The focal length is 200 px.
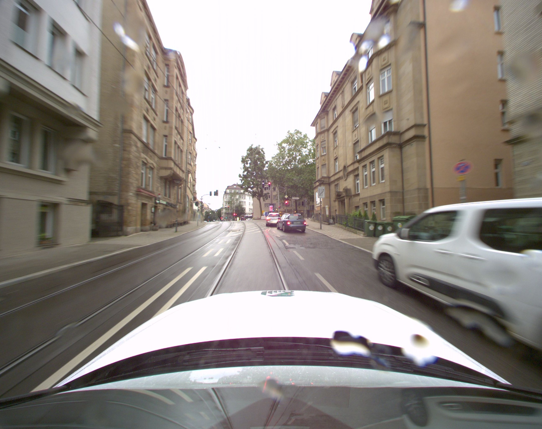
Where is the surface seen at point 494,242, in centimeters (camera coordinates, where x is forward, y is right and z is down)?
(258, 279, 36)

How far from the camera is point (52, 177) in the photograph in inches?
327

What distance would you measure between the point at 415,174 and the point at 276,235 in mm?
9824

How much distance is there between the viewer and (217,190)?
4364cm

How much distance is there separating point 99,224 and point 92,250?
6563 millimetres

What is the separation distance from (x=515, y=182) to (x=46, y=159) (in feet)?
63.6

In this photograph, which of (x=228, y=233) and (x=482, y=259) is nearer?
(x=482, y=259)

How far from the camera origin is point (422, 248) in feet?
11.3

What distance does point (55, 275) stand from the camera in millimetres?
5166

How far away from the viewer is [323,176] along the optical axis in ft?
93.4

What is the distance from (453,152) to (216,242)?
51.6 feet

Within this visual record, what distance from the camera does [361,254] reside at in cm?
767

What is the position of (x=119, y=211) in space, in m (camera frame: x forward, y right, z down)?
(13.39, -10.24, -0.14)

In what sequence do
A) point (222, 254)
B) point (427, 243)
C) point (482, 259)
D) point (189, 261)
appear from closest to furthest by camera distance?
point (482, 259)
point (427, 243)
point (189, 261)
point (222, 254)

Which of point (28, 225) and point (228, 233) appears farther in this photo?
point (228, 233)

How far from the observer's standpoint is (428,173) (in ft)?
42.4

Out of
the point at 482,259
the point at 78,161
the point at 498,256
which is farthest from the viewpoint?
the point at 78,161

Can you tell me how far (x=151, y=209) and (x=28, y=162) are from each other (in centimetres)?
968

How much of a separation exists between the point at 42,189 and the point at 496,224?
1329 cm

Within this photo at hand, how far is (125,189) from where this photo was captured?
1354 centimetres

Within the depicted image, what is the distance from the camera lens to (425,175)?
12.9 m

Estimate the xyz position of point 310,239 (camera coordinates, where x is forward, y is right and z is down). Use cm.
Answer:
(1156, 205, 146)

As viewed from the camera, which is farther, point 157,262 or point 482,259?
point 157,262
